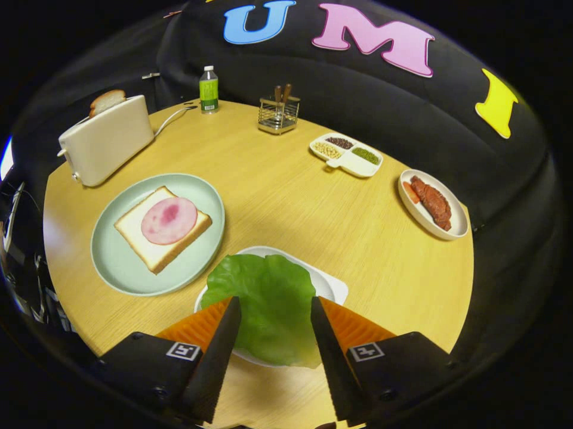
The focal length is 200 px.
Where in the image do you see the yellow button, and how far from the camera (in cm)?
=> I can't see the yellow button here.
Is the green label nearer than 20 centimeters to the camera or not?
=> No
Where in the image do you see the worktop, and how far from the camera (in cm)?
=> (312, 208), 29.6 centimeters
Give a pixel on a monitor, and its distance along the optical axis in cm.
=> I can't tell, because I don't see any monitor.
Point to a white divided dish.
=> (348, 156)
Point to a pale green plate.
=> (118, 262)
